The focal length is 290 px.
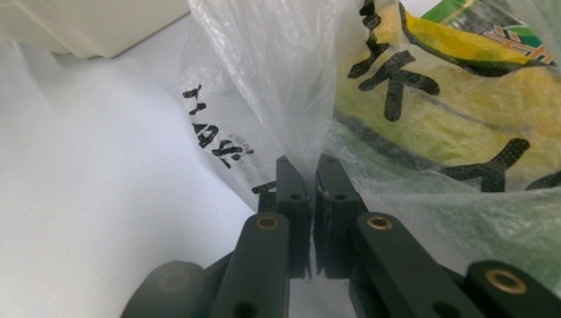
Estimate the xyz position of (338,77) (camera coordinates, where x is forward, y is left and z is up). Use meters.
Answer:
(0.141, -0.028, 0.040)

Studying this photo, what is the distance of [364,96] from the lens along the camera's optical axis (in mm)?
130

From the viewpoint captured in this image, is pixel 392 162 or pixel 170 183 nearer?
pixel 392 162

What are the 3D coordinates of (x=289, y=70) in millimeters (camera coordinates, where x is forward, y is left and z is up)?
(136, -4, 42)

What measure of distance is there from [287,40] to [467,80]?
0.270 ft

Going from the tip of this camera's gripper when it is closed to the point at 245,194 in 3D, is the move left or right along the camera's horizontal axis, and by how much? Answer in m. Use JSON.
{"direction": "left", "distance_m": 0.022}

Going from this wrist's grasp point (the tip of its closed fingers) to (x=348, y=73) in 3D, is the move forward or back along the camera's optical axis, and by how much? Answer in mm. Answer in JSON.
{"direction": "forward", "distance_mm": 29}

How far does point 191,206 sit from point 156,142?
4.4 centimetres

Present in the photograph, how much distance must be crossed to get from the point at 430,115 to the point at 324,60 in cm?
5.6

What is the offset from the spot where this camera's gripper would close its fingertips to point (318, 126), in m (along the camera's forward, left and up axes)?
(0.003, -0.006, 0.019)

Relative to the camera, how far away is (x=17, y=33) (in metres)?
0.176

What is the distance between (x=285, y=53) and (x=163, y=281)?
11.6cm

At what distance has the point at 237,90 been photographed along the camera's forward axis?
0.148 m

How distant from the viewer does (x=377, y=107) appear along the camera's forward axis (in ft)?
0.407

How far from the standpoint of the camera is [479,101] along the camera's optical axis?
0.363ft

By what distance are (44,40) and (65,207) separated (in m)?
0.121

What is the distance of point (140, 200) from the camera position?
0.442 ft

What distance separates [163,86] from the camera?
0.171 meters

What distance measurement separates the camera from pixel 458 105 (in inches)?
4.44

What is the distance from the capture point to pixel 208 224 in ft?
0.405

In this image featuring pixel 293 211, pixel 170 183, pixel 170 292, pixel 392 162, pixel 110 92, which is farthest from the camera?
pixel 110 92

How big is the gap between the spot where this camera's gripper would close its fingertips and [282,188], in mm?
32

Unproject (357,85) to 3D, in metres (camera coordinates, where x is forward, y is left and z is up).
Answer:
(0.135, -0.037, 0.034)

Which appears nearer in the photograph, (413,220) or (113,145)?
(413,220)

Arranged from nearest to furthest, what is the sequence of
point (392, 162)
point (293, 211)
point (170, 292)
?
1. point (170, 292)
2. point (293, 211)
3. point (392, 162)

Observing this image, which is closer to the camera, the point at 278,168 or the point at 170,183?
the point at 278,168

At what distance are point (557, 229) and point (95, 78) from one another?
0.236 meters
